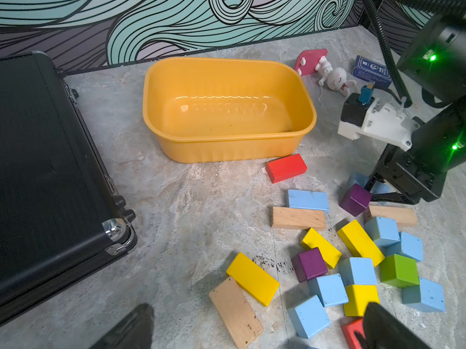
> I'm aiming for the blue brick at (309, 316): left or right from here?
The answer is right.
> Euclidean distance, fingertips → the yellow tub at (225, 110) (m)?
I'd put it at 0.347 meters.
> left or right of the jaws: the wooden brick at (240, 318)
Left for the wooden brick at (240, 318).
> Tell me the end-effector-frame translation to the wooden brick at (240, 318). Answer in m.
The gripper should go 0.018 meters to the left, 0.115 meters down and 0.072 meters forward.
